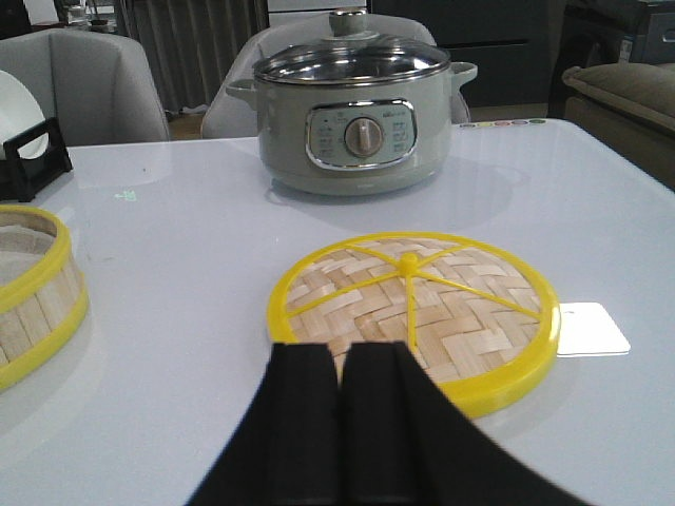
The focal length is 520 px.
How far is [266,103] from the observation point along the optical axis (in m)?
0.591

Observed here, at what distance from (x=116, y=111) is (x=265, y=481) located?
39.61 inches

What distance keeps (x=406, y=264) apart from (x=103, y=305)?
10.44 inches

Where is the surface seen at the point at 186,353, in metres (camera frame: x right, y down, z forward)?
(-0.111, 0.085, 0.392)

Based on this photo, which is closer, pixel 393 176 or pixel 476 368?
pixel 476 368

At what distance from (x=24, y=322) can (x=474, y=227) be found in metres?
0.412

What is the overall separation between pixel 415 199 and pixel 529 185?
145 mm

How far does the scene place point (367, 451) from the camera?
0.261 feet

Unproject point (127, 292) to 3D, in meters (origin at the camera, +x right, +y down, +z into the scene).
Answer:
(-0.187, 0.047, 0.472)

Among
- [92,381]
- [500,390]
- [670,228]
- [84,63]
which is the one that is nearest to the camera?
[500,390]

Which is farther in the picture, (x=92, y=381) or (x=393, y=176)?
(x=393, y=176)

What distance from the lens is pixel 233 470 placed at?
0.239 feet

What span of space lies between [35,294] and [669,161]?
1.293m

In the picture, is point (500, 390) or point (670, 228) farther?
point (670, 228)

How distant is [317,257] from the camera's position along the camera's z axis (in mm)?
462

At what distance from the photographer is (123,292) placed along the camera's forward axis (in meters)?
0.473

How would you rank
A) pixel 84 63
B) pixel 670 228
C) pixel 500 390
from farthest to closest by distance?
pixel 84 63, pixel 670 228, pixel 500 390

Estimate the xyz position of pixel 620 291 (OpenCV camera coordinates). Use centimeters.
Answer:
(23.6, 4.2, 43.1)

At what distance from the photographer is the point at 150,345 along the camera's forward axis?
403 mm

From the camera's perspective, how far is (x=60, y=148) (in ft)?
2.479

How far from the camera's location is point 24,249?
1.595 feet

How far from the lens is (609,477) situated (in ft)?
0.924

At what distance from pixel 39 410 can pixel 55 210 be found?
14.48 inches
